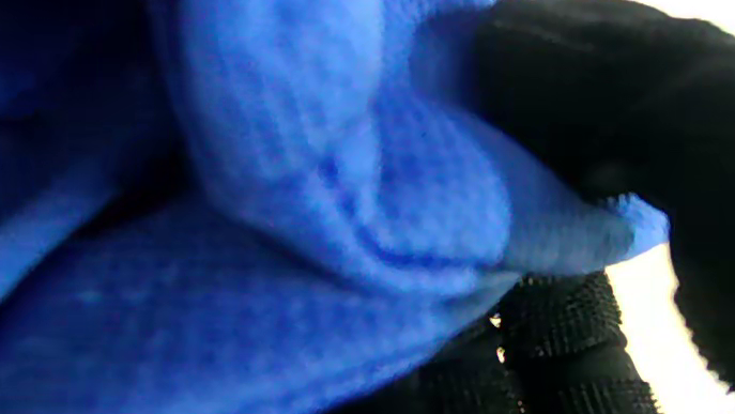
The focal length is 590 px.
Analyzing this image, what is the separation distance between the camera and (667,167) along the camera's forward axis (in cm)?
6.4

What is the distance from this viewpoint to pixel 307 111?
0.07 m

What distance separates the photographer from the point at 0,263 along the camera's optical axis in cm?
7.4

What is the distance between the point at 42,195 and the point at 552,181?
0.06 meters

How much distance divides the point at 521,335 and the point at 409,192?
0.05 meters

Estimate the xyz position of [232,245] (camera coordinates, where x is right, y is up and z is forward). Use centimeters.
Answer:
(-1.6, -0.5, 7.5)

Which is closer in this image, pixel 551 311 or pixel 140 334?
pixel 140 334

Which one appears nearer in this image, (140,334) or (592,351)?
(140,334)

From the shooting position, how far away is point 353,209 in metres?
0.07

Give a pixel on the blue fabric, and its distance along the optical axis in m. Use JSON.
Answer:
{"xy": [241, 167], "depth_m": 0.070}

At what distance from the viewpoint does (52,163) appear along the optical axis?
0.08 metres

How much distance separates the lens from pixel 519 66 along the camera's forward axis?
3.04 inches

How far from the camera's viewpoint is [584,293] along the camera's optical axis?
0.337ft

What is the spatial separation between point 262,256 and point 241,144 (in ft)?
0.05

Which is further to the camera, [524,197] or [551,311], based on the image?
[551,311]

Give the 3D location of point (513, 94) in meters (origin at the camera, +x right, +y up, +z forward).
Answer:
(0.020, 0.015, 0.078)

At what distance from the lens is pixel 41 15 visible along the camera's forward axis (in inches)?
3.21
